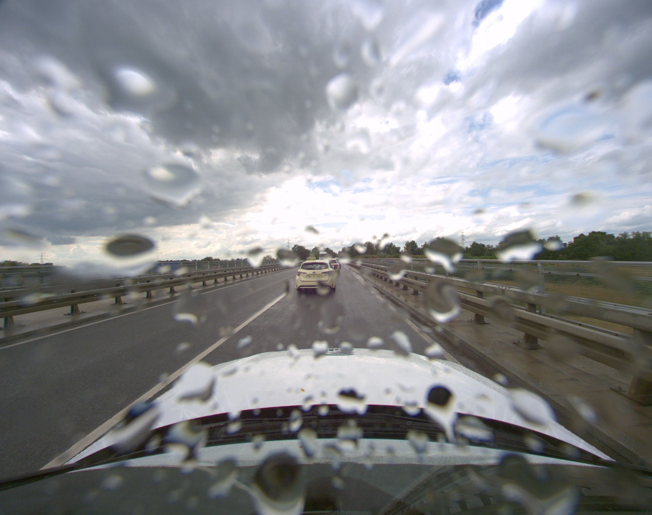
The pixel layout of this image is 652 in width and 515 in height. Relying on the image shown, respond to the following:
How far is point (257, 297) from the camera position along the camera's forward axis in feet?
31.5

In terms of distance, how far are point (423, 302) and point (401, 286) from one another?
12.6ft

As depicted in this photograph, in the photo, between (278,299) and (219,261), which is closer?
(278,299)

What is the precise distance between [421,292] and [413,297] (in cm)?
100

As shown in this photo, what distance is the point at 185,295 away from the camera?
1033cm

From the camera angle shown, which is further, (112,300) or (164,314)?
(112,300)

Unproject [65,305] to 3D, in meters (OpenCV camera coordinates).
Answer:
(-6.76, 1.25, 6.21)

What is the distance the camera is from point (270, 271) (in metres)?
26.8

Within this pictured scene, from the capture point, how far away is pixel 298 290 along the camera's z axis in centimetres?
1049

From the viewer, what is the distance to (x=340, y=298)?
29.2 ft

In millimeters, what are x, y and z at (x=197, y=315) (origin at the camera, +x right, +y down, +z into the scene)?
(-3617, 1599, 6649)

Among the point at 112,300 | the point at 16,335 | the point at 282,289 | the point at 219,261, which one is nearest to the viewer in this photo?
the point at 16,335

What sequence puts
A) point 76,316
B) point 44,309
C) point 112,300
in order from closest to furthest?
point 44,309, point 76,316, point 112,300

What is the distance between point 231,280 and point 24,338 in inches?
474

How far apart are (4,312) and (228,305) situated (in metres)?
4.50

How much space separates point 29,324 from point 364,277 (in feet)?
51.1

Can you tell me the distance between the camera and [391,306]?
7329mm

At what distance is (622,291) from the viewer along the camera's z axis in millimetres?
73514

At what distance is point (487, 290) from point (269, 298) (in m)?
7.09

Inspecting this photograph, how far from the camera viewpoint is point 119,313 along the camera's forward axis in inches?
273

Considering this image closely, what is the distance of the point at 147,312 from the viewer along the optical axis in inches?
280

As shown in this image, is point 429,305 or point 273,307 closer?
point 429,305

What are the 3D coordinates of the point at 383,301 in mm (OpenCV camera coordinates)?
(1812, 1518, 8346)
